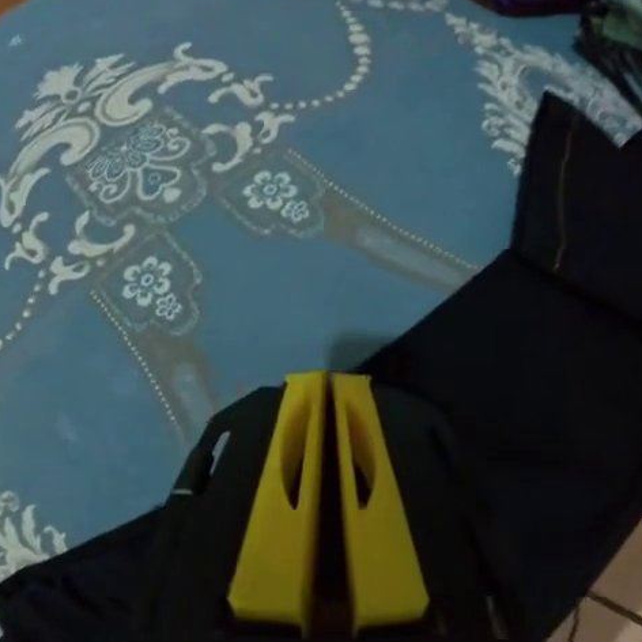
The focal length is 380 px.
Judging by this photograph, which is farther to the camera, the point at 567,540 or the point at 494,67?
the point at 494,67

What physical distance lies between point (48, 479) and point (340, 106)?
0.340m

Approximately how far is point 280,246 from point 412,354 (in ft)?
0.352

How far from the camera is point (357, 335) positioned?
0.763 feet

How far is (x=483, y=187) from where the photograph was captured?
26.8 cm

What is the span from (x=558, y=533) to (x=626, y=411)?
97 mm

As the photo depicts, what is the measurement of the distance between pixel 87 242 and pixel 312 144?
173 mm

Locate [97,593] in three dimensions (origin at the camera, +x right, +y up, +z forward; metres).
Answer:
(-0.139, -0.156, 0.166)

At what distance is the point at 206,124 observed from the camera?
27.2 cm

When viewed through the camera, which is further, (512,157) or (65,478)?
(512,157)

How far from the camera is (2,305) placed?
8.92 inches

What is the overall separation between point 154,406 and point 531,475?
0.761 ft

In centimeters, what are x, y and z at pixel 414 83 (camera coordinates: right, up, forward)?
(7.7, 20.6, 29.3)

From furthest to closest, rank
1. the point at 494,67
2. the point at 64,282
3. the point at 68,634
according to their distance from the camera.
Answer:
1. the point at 494,67
2. the point at 64,282
3. the point at 68,634

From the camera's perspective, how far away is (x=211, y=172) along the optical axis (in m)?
0.260

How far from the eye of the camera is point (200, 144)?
26.7 centimetres

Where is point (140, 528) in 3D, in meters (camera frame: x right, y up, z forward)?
(-0.108, -0.117, 0.187)

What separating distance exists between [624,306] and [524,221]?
0.095m

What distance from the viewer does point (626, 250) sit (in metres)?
0.236

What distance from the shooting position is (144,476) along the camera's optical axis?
0.204 metres

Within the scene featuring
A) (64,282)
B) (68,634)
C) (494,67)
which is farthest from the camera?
(494,67)

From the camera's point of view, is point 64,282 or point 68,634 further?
point 64,282

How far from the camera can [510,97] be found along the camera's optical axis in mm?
299
